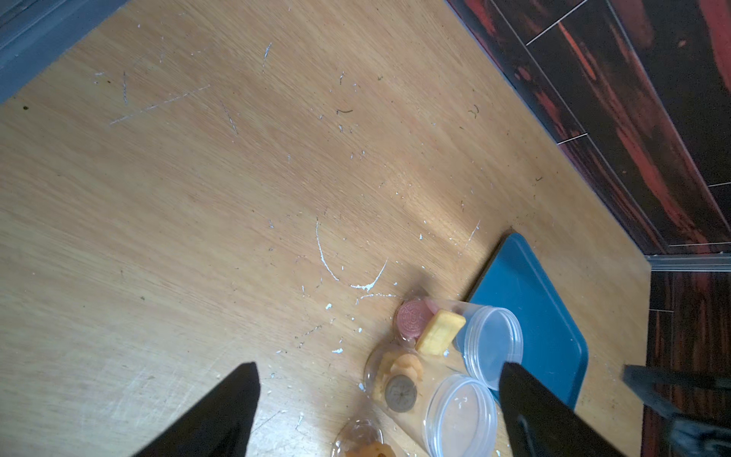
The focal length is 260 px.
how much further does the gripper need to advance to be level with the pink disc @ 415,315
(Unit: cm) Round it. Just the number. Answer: 16
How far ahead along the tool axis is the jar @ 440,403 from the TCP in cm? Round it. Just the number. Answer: 6
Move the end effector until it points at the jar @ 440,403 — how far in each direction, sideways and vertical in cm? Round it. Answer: right: 5 / down: 11
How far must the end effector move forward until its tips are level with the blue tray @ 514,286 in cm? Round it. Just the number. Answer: 28
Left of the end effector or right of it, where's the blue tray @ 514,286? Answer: right
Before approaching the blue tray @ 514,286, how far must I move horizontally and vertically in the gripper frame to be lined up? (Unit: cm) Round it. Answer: right: 23 / down: 18
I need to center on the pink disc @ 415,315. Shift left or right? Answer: right
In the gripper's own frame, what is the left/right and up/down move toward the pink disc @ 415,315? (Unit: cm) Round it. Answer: right: 5 / down: 13
